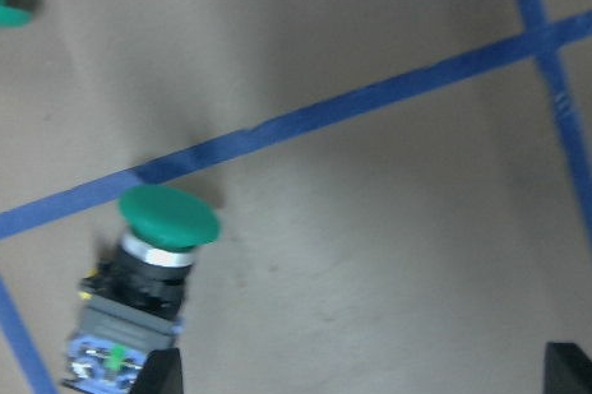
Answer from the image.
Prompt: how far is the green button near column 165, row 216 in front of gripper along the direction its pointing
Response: About 5 centimeters, forward only.

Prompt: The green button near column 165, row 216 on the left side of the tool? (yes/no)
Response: yes

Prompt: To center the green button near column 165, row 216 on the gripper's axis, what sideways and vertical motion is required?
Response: Move 6 centimeters to the left and 3 centimeters up.

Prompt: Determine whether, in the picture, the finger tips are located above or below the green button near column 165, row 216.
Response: The finger tips appear below the green button near column 165, row 216 in the picture.

